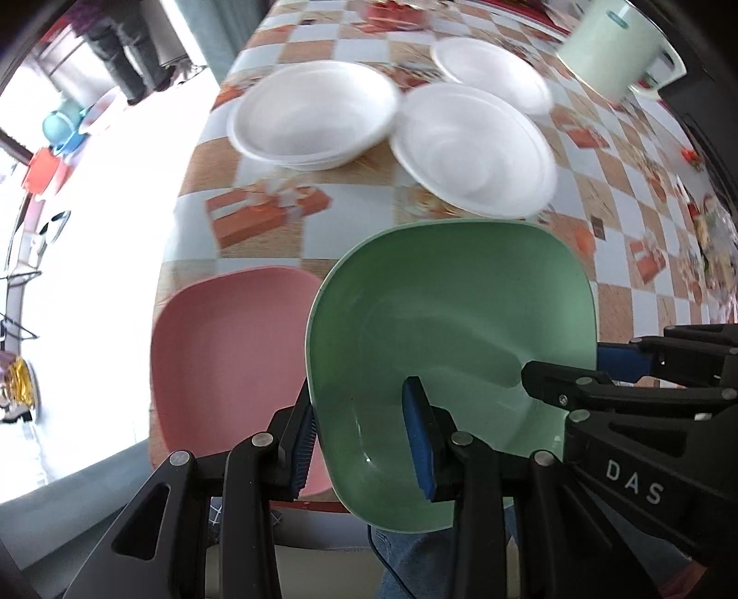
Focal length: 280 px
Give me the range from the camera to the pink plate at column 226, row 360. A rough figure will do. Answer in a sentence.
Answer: The depth is 20 centimetres.
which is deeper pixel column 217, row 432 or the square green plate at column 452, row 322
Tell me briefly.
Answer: Pixel column 217, row 432, I'd say.
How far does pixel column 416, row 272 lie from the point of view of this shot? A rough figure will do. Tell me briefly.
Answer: 12 centimetres.
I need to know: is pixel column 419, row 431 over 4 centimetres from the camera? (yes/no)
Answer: yes
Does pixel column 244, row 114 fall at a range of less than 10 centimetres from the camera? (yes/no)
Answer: no
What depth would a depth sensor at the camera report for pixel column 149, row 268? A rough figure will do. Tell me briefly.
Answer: 77 centimetres or so.
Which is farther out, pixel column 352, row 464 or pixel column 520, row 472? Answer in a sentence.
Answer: Pixel column 352, row 464, it's more distant.
